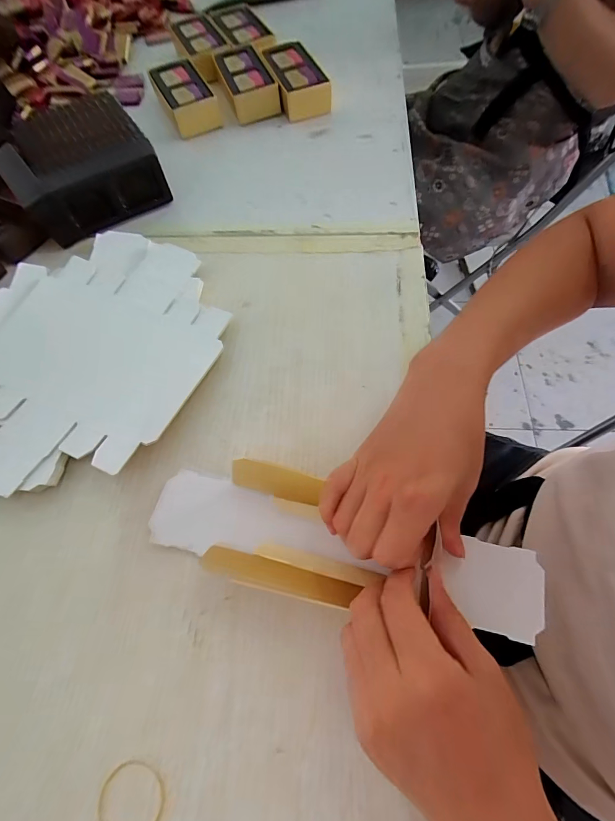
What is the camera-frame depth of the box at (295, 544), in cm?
23.6
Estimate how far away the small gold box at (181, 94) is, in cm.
46.6
